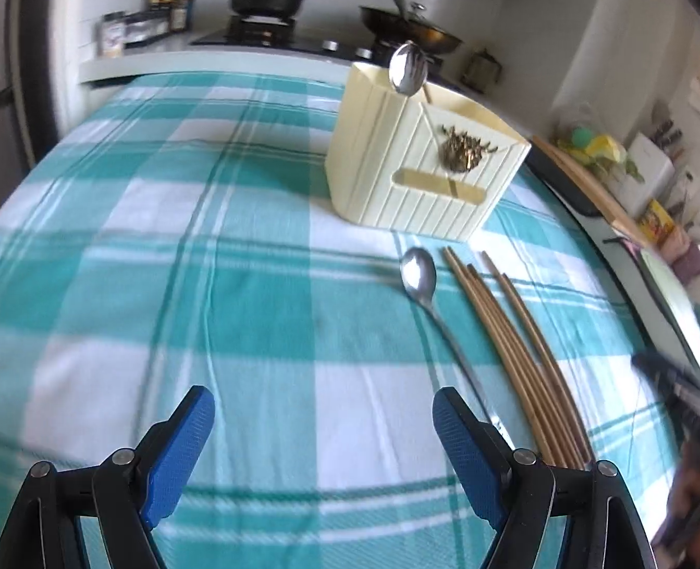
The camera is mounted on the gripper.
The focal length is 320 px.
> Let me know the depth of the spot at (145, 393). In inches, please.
5.5
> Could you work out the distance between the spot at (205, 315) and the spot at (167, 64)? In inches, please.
24.3
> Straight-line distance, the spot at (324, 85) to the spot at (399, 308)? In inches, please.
21.7
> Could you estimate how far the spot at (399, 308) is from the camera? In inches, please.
9.1
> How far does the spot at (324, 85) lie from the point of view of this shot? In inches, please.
22.4
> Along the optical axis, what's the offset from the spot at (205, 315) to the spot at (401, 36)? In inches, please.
19.5
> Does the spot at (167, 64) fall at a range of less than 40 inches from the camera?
yes
